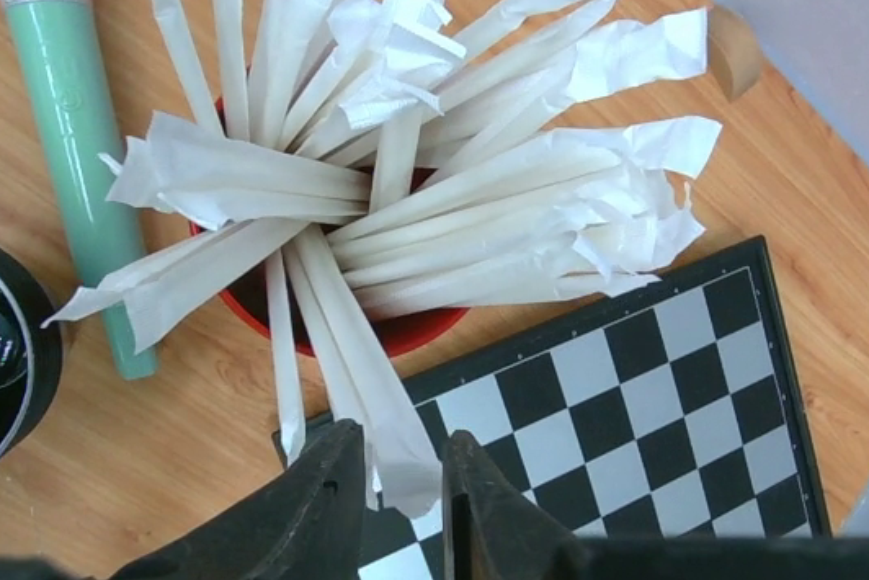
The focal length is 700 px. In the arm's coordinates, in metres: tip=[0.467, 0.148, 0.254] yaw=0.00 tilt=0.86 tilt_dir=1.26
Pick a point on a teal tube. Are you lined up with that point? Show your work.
Teal tube: pixel (67, 84)
Going straight down, the gripper lands at: (376, 422)
Offset right in the image ≈ -0.091 m
Offset up in the image ≈ 0.124 m
Image right, in the arm's axes = (cos(yaw), sin(yaw)) = (cos(0.00), sin(0.00)) = (1.000, 0.000)
Image up, in the arm's axes = (-sin(yaw), cos(yaw)) = (0.000, 1.000)
Move = offset right × image right + offset up × image up = -0.091 × (1.000, 0.000) + 0.124 × (0.000, 1.000) = (-0.091, 0.124) m
Goal = tip + move = (0.467, 0.148) + (-0.091, 0.124) = (0.376, 0.272) m
Distance to move = √((-0.091)² + 0.124²) = 0.154 m
Lined up (within 0.02 m)? 0.154 ≥ 0.02, so no
